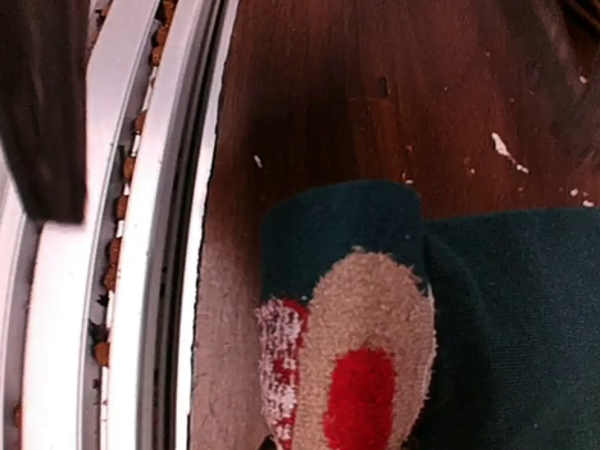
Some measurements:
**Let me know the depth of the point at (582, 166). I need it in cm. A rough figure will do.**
13

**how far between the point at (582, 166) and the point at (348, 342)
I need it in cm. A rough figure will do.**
11

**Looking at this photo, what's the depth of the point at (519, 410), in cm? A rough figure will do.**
10

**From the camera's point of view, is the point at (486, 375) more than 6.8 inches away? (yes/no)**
no

